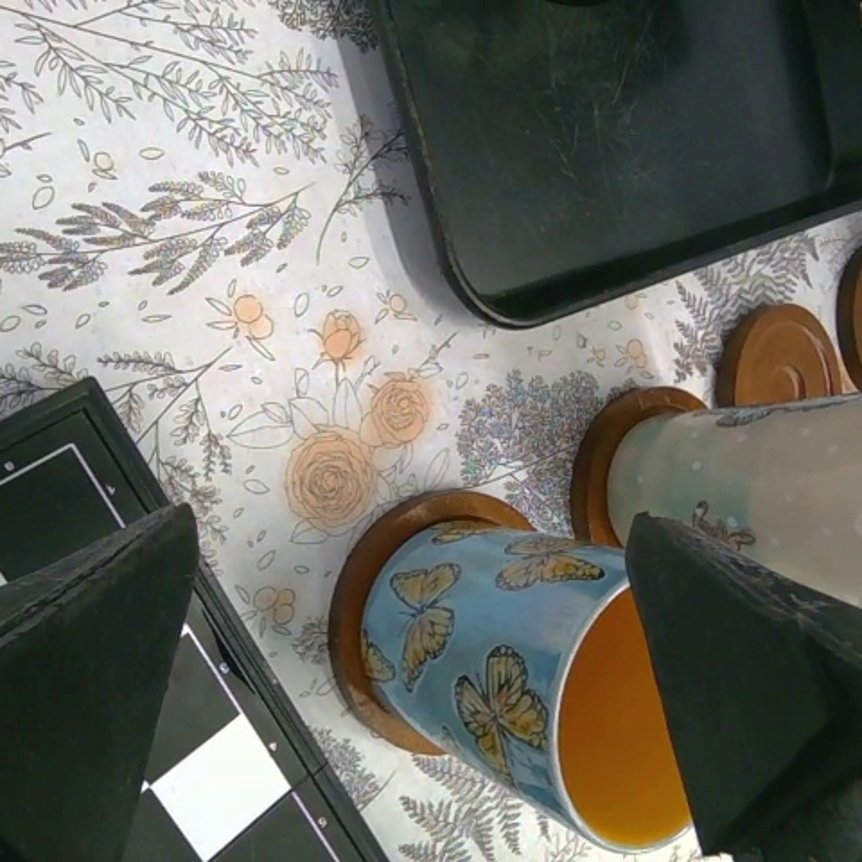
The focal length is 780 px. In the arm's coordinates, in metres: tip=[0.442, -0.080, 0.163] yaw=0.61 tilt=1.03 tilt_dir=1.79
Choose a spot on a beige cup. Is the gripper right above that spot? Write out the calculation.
Beige cup: pixel (852, 489)
Spot straight below the gripper: (199, 506)
Gap right in the image ≈ 0.185 m
Gap up in the image ≈ 0.007 m
Image right, in the arm's axes = (cos(yaw), sin(yaw)) = (cos(0.61), sin(0.61)) = (0.820, 0.573)
Image up, in the arm's axes = (-sin(yaw), cos(yaw)) = (-0.573, 0.820)
Move = gap right × image right + gap up × image up = 0.185 × (0.820, 0.573) + 0.007 × (-0.573, 0.820) = (0.148, 0.112) m
Target = tip + move = (0.442, -0.080) + (0.148, 0.112) = (0.590, 0.032) m
Distance to move = √(0.148² + 0.112²) = 0.186 m
Lined up (within 0.02 m)? 0.186 ≥ 0.02, so no
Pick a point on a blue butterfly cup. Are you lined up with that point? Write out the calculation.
Blue butterfly cup: pixel (503, 633)
Spot straight below the gripper: (199, 506)
Gap right in the image ≈ 0.064 m
Gap up in the image ≈ -0.035 m
Image right, in the arm's axes = (cos(yaw), sin(yaw)) = (cos(0.61), sin(0.61)) = (0.820, 0.573)
Image up, in the arm's axes = (-sin(yaw), cos(yaw)) = (-0.573, 0.820)
Move = gap right × image right + gap up × image up = 0.064 × (0.820, 0.573) + (-0.035) × (-0.573, 0.820) = (0.073, 0.008) m
Target = tip + move = (0.442, -0.080) + (0.073, 0.008) = (0.515, -0.072) m
Distance to move = √(0.073² + 0.008²) = 0.073 m
Lined up (within 0.02 m)? 0.073 ≥ 0.02, so no
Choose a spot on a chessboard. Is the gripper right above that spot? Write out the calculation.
Chessboard: pixel (38, 485)
Spot straight below the gripper: (199, 506)
Gap right in the image ≈ -0.053 m
Gap up in the image ≈ 0.008 m
Image right, in the arm's axes = (cos(yaw), sin(yaw)) = (cos(0.61), sin(0.61)) = (0.820, 0.573)
Image up, in the arm's axes = (-sin(yaw), cos(yaw)) = (-0.573, 0.820)
Move = gap right × image right + gap up × image up = -0.053 × (0.820, 0.573) + 0.008 × (-0.573, 0.820) = (-0.048, -0.024) m
Target = tip + move = (0.442, -0.080) + (-0.048, -0.024) = (0.394, -0.104) m
Distance to move = √((-0.048)² + (-0.024)²) = 0.054 m
Lined up (within 0.02 m)? 0.054 ≥ 0.02, so no
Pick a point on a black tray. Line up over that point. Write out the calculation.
Black tray: pixel (647, 133)
Spot straight below the gripper: (199, 506)
Gap right in the image ≈ 0.224 m
Gap up in the image ≈ 0.185 m
Image right, in the arm's axes = (cos(yaw), sin(yaw)) = (cos(0.61), sin(0.61)) = (0.820, 0.573)
Image up, in the arm's axes = (-sin(yaw), cos(yaw)) = (-0.573, 0.820)
Move = gap right × image right + gap up × image up = 0.224 × (0.820, 0.573) + 0.185 × (-0.573, 0.820) = (0.078, 0.280) m
Target = tip + move = (0.442, -0.080) + (0.078, 0.280) = (0.520, 0.200) m
Distance to move = √(0.078² + 0.280²) = 0.291 m
Lined up before moving (within 0.02 m)? 0.291 ≥ 0.02, so no
